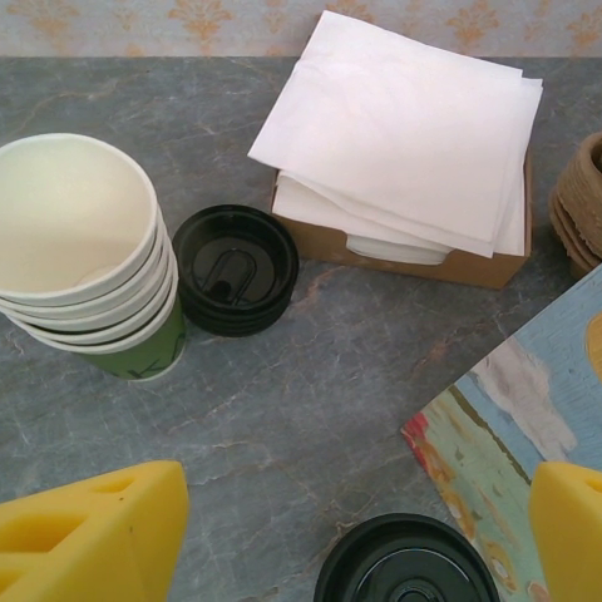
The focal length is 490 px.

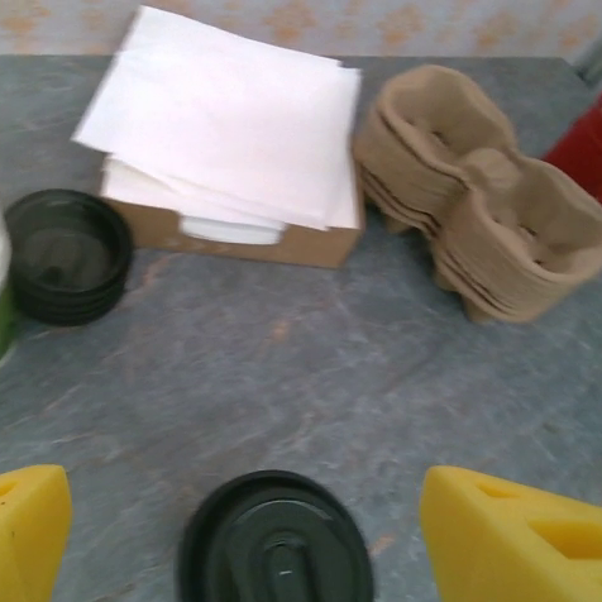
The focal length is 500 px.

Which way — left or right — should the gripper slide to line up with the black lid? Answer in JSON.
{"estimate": "left"}
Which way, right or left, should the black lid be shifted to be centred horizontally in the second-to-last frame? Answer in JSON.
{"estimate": "left"}
